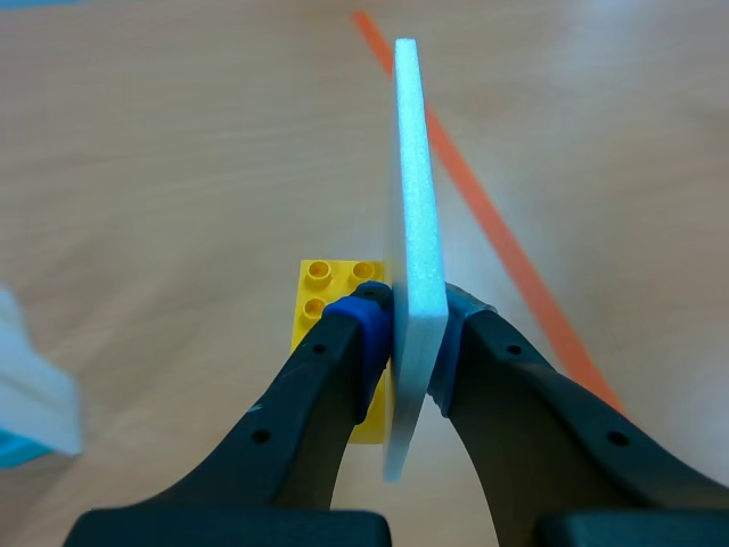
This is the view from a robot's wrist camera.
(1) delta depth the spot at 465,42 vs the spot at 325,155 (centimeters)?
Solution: Roughly 9.6 cm.
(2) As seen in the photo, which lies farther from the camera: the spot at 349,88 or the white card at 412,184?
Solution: The spot at 349,88, it's more distant.
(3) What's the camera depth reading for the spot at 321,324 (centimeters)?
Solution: Roughly 10.1 cm.
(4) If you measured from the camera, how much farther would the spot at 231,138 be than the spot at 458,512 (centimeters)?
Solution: It's 13.8 cm farther away.
